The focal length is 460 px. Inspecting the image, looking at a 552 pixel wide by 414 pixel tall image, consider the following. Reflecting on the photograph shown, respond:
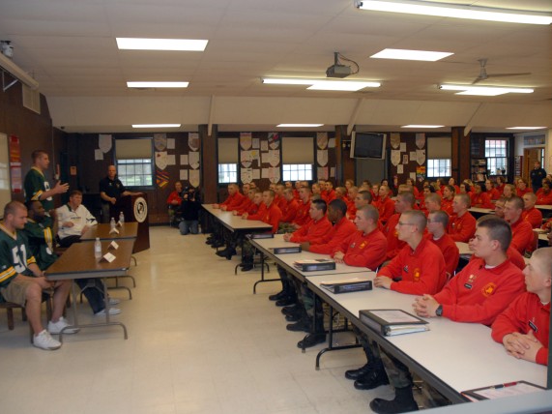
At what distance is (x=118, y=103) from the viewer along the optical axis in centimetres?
988

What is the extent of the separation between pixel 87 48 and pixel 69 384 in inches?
157

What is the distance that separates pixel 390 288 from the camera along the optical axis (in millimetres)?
3258

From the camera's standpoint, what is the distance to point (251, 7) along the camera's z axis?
4.33 meters

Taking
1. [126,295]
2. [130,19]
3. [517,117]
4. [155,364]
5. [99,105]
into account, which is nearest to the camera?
[155,364]

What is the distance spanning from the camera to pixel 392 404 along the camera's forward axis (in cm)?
293

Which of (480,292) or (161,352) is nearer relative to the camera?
(480,292)

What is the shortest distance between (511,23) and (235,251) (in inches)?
214

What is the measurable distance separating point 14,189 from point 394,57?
579cm

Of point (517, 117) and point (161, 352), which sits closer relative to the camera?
point (161, 352)

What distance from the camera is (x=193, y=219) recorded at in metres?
11.4

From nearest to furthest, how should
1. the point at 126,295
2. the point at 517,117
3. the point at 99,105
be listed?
1. the point at 126,295
2. the point at 99,105
3. the point at 517,117

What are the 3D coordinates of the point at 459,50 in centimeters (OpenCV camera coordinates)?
(245, -209, 620)

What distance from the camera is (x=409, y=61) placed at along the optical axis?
22.4ft

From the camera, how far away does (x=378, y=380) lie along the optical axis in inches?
130

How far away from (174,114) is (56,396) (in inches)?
314

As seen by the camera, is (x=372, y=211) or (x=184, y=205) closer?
(x=372, y=211)

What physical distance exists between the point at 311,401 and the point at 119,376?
1.53m

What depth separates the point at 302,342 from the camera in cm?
407

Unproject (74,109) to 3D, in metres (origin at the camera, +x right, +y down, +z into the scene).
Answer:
(-4.28, -2.07, 9.79)

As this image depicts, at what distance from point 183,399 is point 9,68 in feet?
14.3

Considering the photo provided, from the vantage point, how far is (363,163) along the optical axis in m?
14.5

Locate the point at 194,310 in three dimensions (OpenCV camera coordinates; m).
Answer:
(-0.92, 1.17, 5.24)
